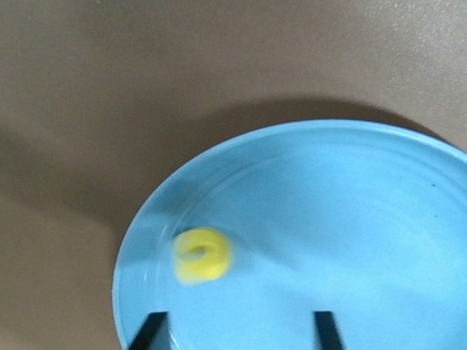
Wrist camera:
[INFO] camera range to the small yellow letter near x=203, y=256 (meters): 0.204
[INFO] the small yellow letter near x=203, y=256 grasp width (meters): 0.026
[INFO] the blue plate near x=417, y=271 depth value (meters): 0.201
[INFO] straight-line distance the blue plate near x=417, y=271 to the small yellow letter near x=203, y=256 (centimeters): 9.8
